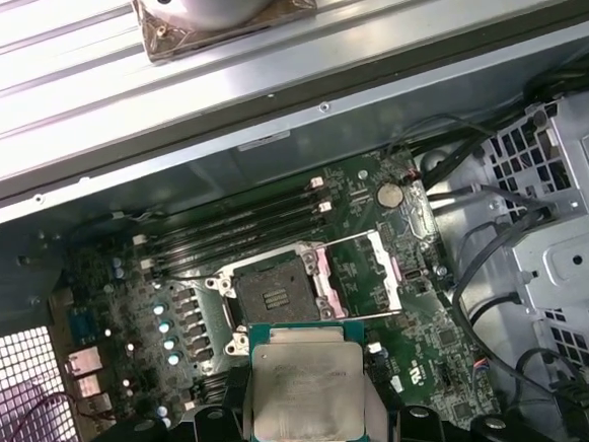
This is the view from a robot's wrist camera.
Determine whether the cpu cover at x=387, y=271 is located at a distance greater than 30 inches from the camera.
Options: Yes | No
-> No
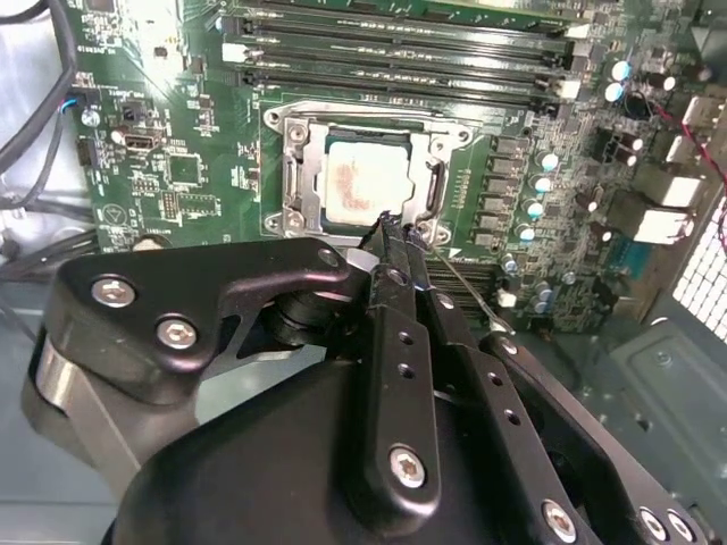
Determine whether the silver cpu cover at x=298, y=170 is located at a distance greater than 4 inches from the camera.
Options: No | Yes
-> Yes
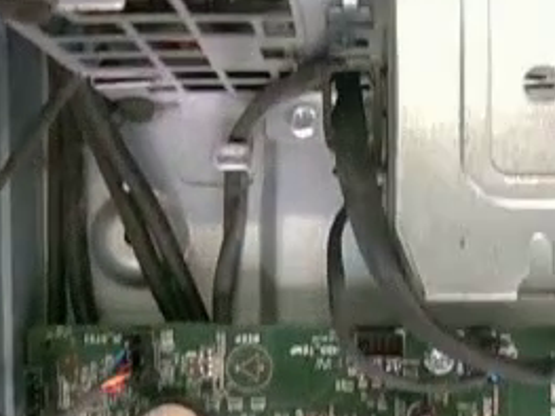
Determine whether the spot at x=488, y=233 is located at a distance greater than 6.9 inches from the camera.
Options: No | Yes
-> No
